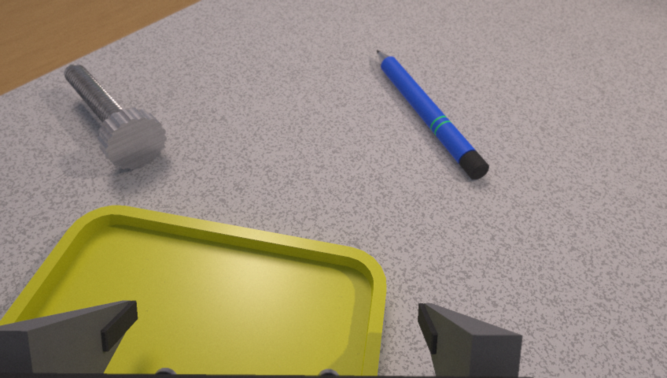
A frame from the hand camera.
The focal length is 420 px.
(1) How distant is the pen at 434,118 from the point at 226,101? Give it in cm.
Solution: around 12.0 cm
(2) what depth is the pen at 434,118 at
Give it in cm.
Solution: around 23.2 cm
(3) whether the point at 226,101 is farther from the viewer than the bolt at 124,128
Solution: yes
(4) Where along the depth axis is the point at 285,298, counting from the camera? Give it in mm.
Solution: around 164 mm
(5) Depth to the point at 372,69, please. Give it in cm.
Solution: around 27.7 cm
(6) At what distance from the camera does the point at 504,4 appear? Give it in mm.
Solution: around 350 mm
